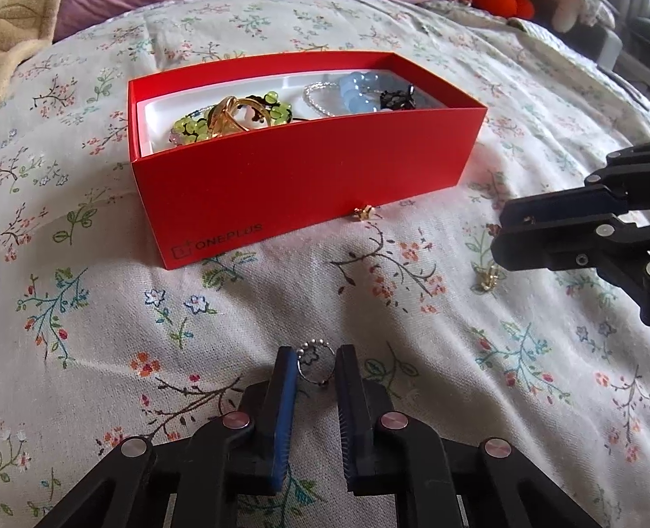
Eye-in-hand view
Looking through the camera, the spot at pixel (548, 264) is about ten centimetres away.
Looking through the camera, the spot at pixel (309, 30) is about thirty-two centimetres away.
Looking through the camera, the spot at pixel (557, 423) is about ten centimetres away.
